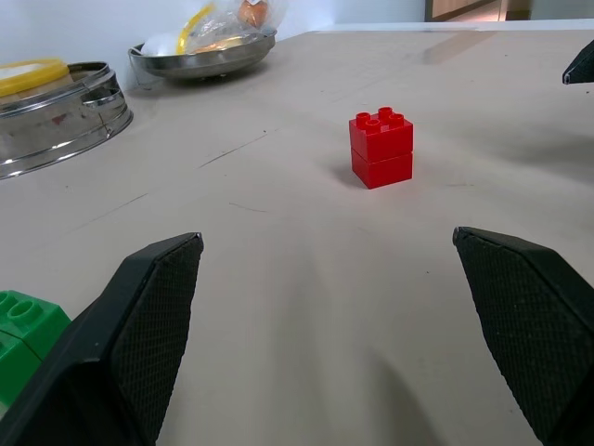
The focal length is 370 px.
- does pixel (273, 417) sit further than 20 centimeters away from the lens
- No
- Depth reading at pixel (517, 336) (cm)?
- ~7.4 centimeters
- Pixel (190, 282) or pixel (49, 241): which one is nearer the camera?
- Pixel (190, 282)
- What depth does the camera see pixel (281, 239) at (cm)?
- ~20.1 centimeters
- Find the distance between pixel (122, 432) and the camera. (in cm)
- ~6.1 centimeters
